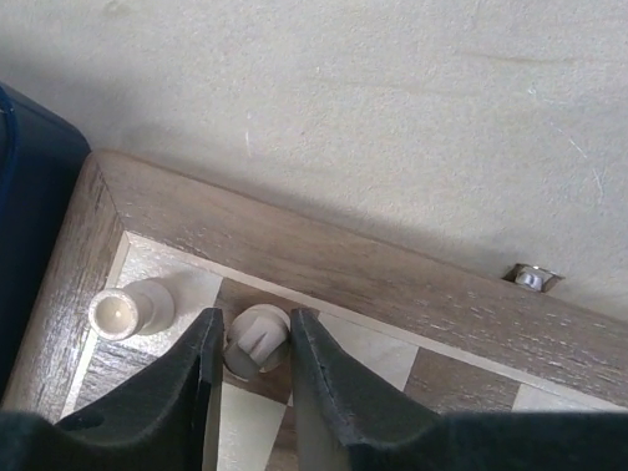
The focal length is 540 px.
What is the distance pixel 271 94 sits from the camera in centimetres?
19.0

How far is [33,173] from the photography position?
0.477ft

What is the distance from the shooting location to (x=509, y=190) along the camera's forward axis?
188 millimetres

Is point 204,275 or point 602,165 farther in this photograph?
point 602,165

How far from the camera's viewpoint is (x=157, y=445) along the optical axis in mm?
59

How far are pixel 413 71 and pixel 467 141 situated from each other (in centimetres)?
3.0

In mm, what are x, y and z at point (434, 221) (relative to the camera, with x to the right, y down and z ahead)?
(40, -5, 187)

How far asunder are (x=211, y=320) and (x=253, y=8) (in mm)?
118

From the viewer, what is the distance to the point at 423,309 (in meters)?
0.161

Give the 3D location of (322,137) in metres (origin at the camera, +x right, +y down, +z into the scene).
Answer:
(0.002, -0.033, 0.189)

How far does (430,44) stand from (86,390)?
0.160 m

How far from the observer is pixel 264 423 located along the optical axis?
0.518 feet

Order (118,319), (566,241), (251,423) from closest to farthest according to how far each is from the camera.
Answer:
1. (118,319)
2. (251,423)
3. (566,241)

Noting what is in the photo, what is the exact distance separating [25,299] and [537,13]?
0.191 m

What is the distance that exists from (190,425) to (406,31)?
156 mm

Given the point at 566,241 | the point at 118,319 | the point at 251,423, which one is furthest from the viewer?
the point at 566,241

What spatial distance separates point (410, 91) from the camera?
0.190 meters

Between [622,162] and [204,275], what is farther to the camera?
[622,162]

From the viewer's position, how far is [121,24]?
0.191m

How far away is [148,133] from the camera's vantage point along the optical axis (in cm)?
18.9

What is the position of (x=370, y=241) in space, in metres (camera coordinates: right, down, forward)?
(0.016, 0.002, 0.162)

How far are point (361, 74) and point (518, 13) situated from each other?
0.056 meters

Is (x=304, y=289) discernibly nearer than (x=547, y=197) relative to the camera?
Yes
